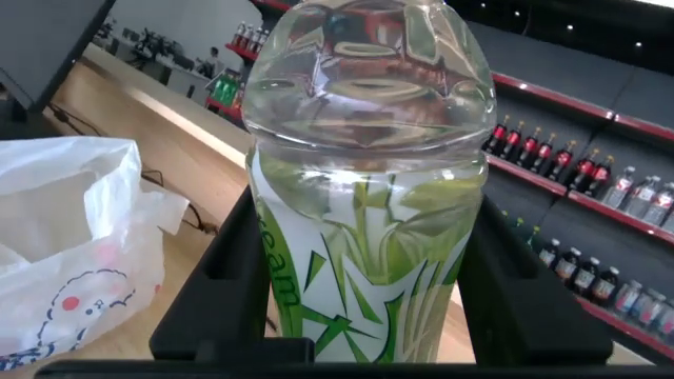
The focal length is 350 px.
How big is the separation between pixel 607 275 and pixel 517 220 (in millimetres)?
411

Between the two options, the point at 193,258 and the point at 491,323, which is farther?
the point at 193,258

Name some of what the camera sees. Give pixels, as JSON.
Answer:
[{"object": "bottle", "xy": [369, 211]}]

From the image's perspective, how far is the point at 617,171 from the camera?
151.4 cm

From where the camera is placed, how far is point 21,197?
1.179 ft

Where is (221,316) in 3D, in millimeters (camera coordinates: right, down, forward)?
(-23, 26, 70)

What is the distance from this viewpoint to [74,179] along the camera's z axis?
395 mm

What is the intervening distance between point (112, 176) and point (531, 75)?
1.833 meters

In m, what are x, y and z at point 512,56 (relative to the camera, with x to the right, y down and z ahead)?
(0.883, -0.666, 1.704)

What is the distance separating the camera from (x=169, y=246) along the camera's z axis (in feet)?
1.623

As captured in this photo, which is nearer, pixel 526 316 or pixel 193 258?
pixel 526 316

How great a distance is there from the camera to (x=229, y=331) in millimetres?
67

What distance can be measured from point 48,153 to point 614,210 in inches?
72.37

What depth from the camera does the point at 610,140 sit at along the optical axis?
1530mm

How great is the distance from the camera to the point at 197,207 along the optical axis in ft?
2.029

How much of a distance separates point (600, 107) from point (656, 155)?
30.9 centimetres

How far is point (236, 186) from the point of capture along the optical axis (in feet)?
1.867

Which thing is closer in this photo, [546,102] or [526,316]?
[526,316]
